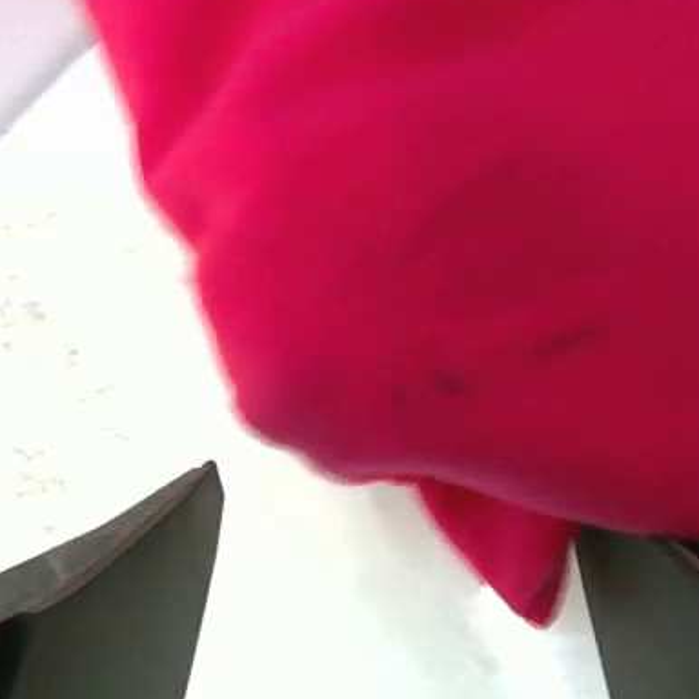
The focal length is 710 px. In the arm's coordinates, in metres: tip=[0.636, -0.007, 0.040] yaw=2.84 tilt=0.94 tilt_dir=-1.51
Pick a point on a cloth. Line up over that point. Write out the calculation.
Cloth: at (574, 237)
Where the gripper would land: (434, 472)
Offset right in the picture ≈ 0.043 m
Offset up in the picture ≈ 0.043 m
Picture right, in the arm's axes = (cos(yaw), sin(yaw)) = (cos(2.84), sin(2.84)) = (-0.955, 0.297)
Picture up, in the arm's axes = (-sin(yaw), cos(yaw)) = (-0.297, -0.955)
Move = offset right × picture right + offset up × picture up = 0.043 × (-0.955, 0.297) + 0.043 × (-0.297, -0.955) = (-0.054, -0.028) m
Goal = tip + move = (0.636, -0.007) + (-0.054, -0.028) = (0.582, -0.035) m
Length of the move = √((-0.054)² + (-0.028)²) = 0.061 m
Already lined up (within 0.02 m)? 0.061 ≥ 0.02, so no
